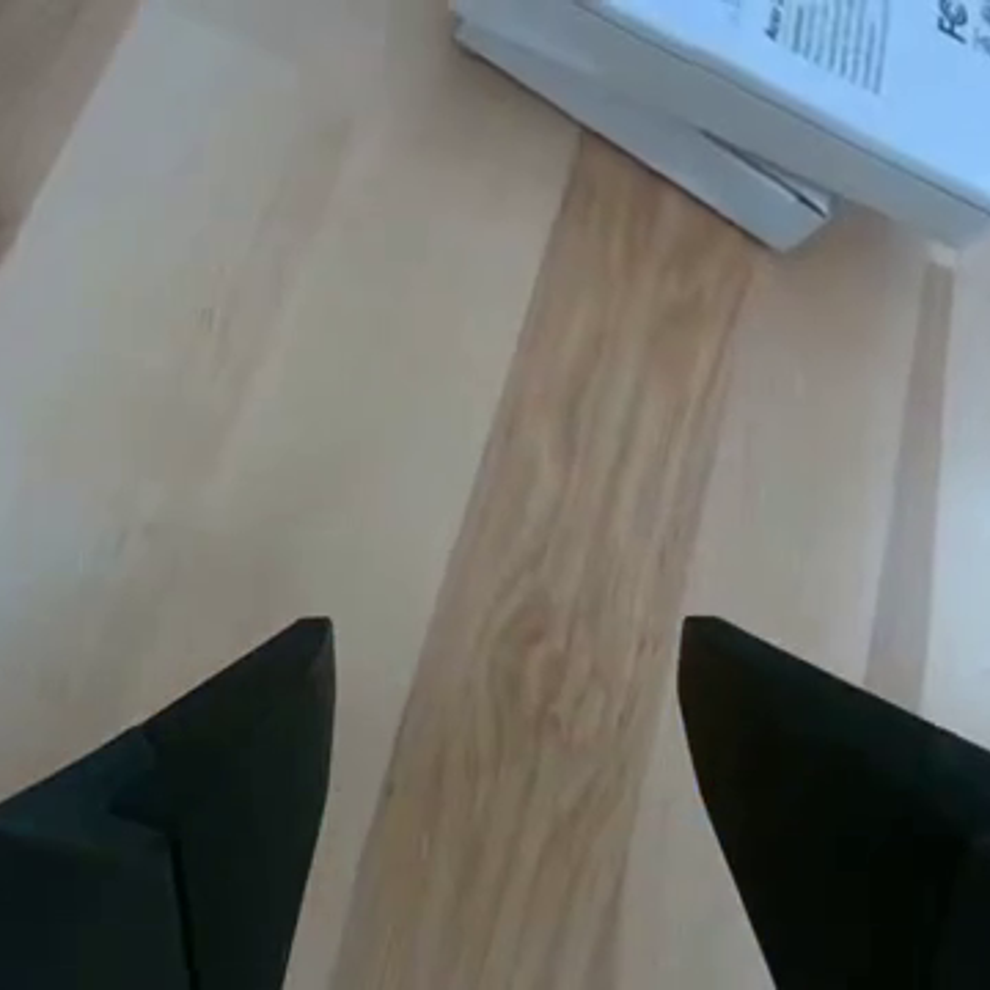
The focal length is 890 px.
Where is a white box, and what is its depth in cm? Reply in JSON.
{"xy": [763, 196], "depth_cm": 18.1}
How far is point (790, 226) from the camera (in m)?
0.18
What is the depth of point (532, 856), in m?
0.15
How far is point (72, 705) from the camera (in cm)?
13.4
